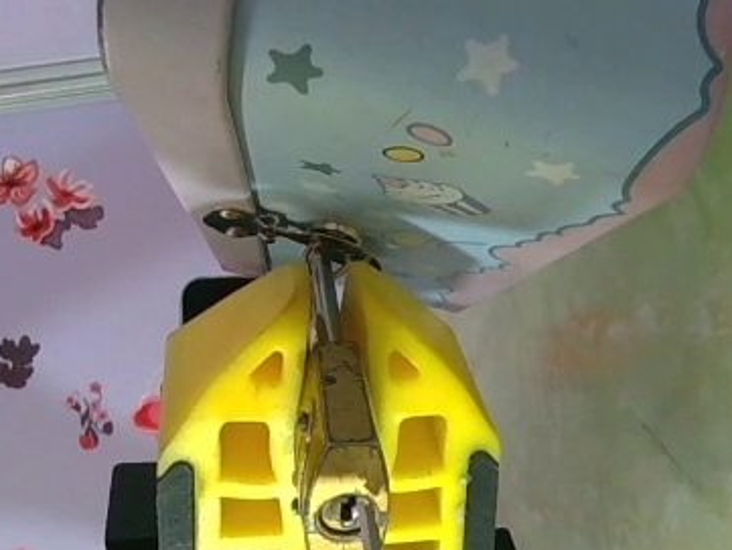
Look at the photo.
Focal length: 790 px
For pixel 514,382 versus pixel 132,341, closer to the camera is pixel 514,382.
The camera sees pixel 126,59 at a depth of 10.1 cm.
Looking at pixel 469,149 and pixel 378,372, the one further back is pixel 378,372.
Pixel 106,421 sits 82.2 cm from the camera.
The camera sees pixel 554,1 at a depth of 9.4 cm.
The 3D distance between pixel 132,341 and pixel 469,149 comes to 78.8 cm.
